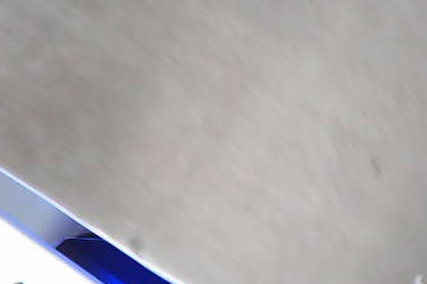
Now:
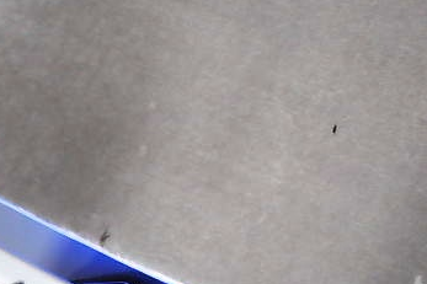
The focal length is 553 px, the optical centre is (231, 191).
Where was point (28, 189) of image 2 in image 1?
[69, 188]
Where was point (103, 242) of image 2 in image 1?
[137, 251]
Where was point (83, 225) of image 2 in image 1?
[118, 231]
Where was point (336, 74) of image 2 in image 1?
[386, 111]
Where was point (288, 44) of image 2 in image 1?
[342, 74]
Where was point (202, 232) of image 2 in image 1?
[234, 254]
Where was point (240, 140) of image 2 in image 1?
[282, 166]
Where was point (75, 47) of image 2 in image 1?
[127, 48]
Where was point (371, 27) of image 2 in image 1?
out of view
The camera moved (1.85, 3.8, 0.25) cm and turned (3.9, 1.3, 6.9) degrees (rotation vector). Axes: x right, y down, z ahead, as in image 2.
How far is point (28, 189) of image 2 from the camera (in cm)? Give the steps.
Same point in image 1: (69, 188)
Lens distortion: small
With the camera's turn undone = (69, 188) rotated by (-3.9, -1.3, -6.9) degrees = (58, 246)
Shift in y = 246 - 189 = 57 px
Pixels from centre = 246 - 191 = 55 px
Depth = (focal length * move down - pixels from centre * move ahead) / shift = (553 * 3.8 - 55 * 0.25) / 57 = (2101.4 - 13.75) / 57 = 2087.65 / 57 = 36.6 cm
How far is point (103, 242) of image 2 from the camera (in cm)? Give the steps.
Same point in image 1: (137, 251)
Lens distortion: small
With the camera's turn undone = (137, 251) rotated by (-3.9, -1.3, -6.9) degrees = (133, 301)
Shift in y = 301 - 242 = 59 px
Pixels from centre = 301 - 191 = 110 px
Depth = (focal length * move down - pixels from centre * move ahead) / shift = (553 * 3.8 - 110 * 0.25) / 59 = (2101.4 - 27.5) / 59 = 2073.9 / 59 = 35.2 cm
